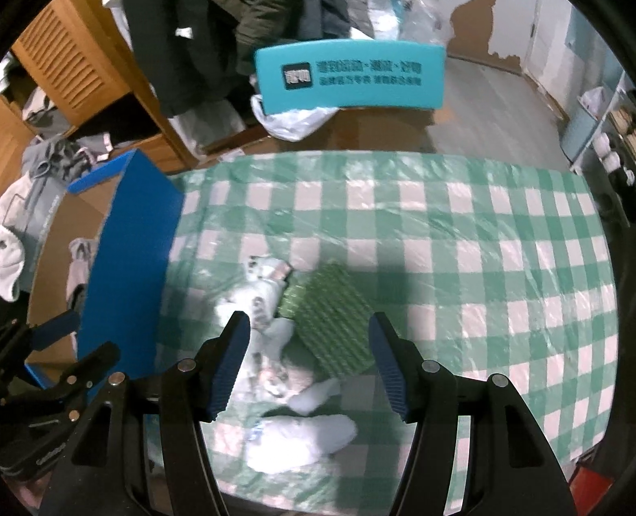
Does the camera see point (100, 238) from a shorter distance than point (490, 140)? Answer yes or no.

Yes.

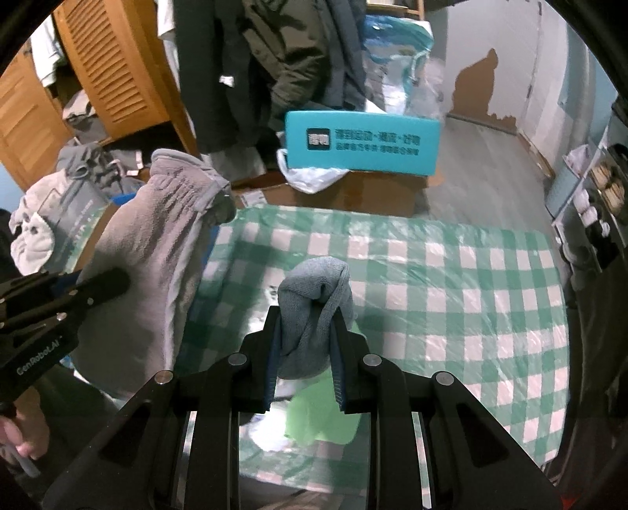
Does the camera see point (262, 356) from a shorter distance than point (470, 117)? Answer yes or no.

Yes.

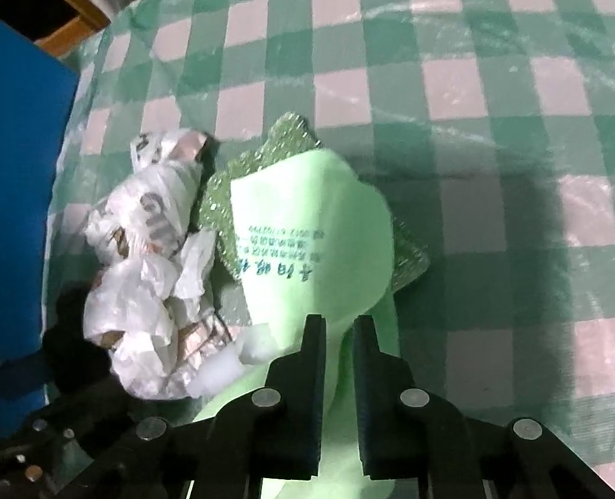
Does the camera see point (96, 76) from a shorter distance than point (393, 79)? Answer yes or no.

No.

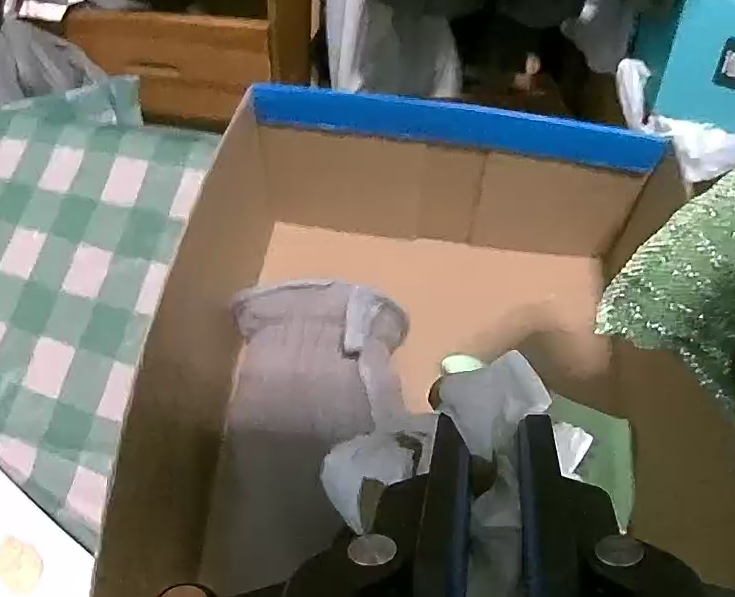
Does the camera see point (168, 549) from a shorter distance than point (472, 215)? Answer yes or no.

Yes.

